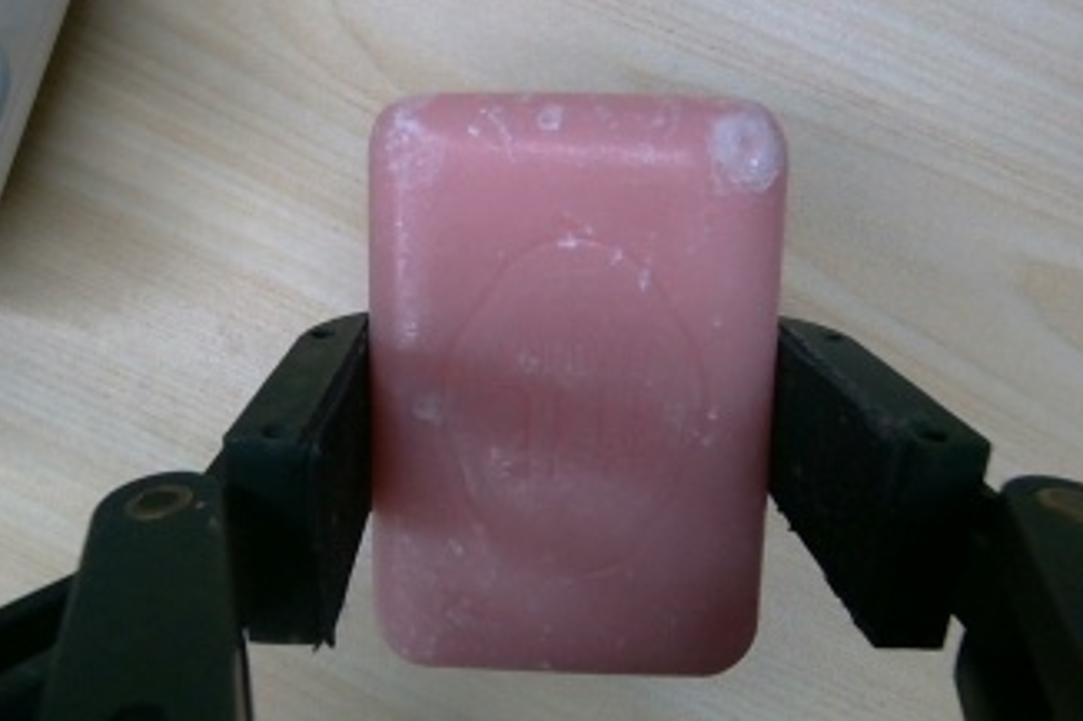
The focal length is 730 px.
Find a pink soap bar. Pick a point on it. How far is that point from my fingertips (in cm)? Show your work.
Where the fingertips would meet: at (560, 364), depth: about 11.2 cm
Pink soap bar: at (579, 210), depth: about 8.4 cm
Forward = object depth - fingertip depth = 8.4 - 11.2 = -2.8 cm
Right of the fingertips: about 0.0 cm
Down from the fingertips: about -1.9 cm
Straight-line distance = sqrt(forward^2 + right^2 + down^2) = sqrt((-2.8)^2 + 0.0^2 + (-1.9)^2) = 3.4 cm
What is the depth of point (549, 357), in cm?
8.7
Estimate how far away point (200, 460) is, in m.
0.17
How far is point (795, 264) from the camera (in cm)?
14.8
